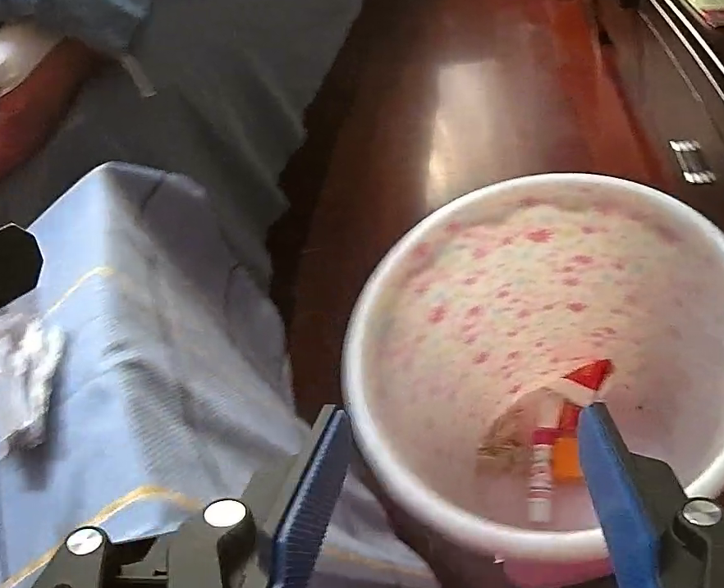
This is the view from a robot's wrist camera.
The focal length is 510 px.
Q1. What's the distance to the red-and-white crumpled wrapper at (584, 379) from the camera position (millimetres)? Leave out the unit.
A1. 415

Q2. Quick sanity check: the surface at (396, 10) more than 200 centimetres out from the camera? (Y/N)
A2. N.

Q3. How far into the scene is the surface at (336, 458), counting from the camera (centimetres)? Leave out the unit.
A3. 10.6

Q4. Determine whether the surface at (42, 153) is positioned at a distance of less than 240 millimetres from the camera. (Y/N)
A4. N.

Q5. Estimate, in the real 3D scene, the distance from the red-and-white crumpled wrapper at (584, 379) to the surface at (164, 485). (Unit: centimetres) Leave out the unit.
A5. 36.6

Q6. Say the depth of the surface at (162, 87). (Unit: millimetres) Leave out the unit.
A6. 597

